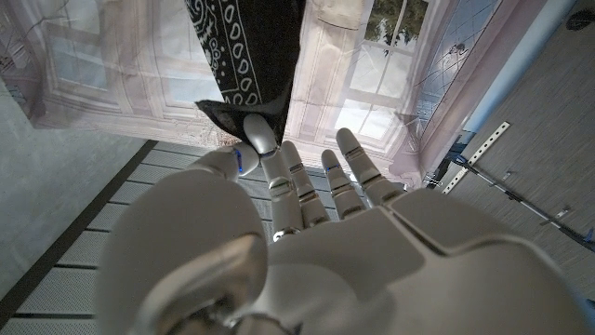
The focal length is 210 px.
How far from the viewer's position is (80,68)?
61.6cm

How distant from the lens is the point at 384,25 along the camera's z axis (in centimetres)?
55.3

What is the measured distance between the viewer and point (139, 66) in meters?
0.59

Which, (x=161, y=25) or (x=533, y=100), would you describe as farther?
(x=533, y=100)

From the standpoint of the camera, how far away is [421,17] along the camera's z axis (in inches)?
22.40

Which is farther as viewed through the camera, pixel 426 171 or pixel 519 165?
pixel 519 165

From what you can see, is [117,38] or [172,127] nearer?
[117,38]

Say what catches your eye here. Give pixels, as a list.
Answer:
- cloth [243, 56]

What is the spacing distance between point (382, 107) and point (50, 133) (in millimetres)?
1413

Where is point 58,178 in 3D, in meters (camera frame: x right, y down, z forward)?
(-1.140, 0.022, 1.004)

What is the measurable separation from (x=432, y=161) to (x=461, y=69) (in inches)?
12.45

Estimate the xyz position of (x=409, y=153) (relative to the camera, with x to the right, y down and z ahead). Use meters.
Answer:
(0.427, -0.068, 0.761)

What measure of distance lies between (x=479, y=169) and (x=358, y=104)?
4.501ft

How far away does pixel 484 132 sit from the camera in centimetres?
143.1

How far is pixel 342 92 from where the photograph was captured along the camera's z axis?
2.053ft

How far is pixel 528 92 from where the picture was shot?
1.26 m

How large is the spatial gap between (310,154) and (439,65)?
1.640 feet

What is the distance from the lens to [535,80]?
124.1cm
